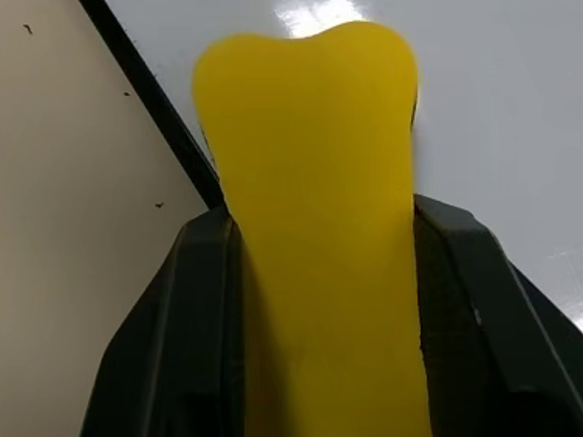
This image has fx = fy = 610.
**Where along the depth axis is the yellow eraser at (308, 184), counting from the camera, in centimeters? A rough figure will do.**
about 9 cm

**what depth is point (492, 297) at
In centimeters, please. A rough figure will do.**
about 7 cm

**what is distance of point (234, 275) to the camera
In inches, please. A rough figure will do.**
about 3 in

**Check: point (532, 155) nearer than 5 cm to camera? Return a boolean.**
false

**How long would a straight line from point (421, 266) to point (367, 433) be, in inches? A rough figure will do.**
about 1 in

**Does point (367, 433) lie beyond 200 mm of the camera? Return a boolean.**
false

